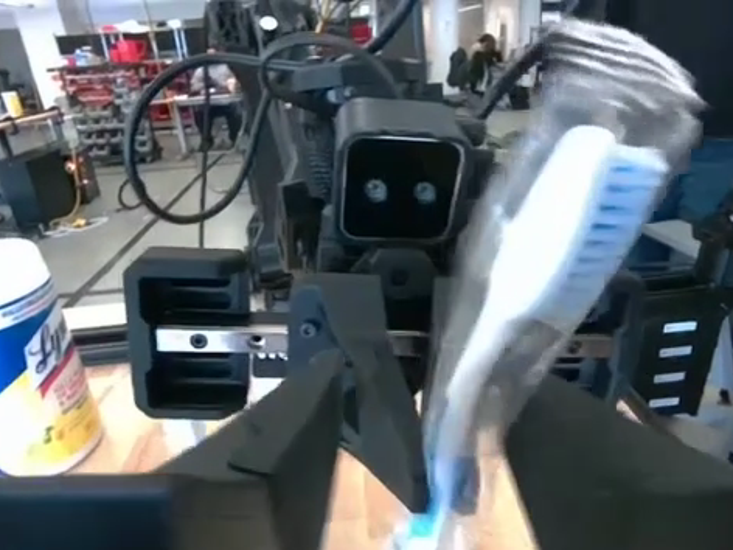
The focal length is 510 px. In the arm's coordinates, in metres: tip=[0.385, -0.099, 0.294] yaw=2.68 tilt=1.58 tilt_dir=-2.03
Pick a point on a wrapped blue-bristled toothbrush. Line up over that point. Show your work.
Wrapped blue-bristled toothbrush: at (539, 266)
Spot straight below the gripper: (418, 480)
Error right in the image ≈ 0.016 m
Error up in the image ≈ -0.025 m (measured parallel to the ground, though from here the point appears above the landing spot)
Image right, in the arm's axes = (cos(yaw), sin(yaw)) = (cos(2.68), sin(2.68)) = (-0.895, 0.445)
Image up, in the arm's axes = (-sin(yaw), cos(yaw)) = (-0.445, -0.895)
Move = error right · image right + error up · image up = 0.016 · (-0.895, 0.445) + (-0.025) · (-0.445, -0.895) = (-0.003, 0.029) m
New position = tip + move = (0.385, -0.099) + (-0.003, 0.029) = (0.382, -0.070) m
Distance to move = √((-0.003)² + 0.029²) = 0.029 m
Lined up before the move (within 0.02 m)? 0.029 ≥ 0.02, so no
